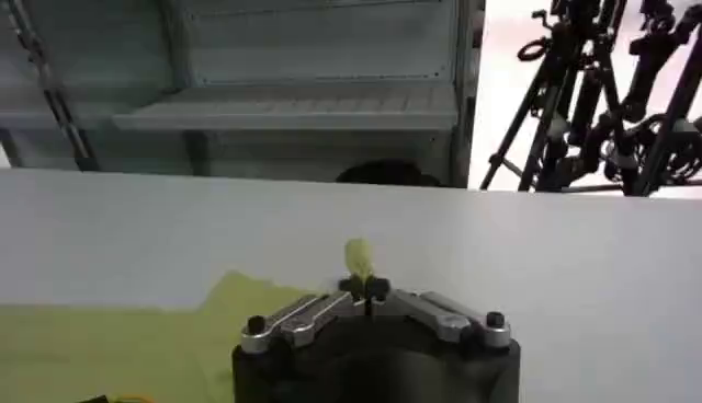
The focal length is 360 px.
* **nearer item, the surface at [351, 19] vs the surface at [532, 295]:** The surface at [532, 295].
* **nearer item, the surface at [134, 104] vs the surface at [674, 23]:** The surface at [674, 23].
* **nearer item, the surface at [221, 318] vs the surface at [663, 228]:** The surface at [221, 318].
